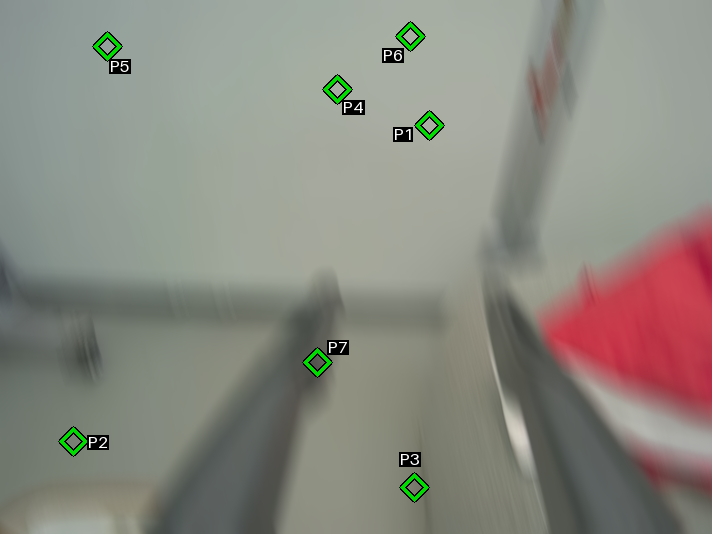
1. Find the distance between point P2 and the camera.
59.3 cm
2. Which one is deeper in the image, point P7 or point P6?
point P6
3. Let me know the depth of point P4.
53.0 cm
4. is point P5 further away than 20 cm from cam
yes
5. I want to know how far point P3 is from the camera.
50.9 cm
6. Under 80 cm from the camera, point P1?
yes
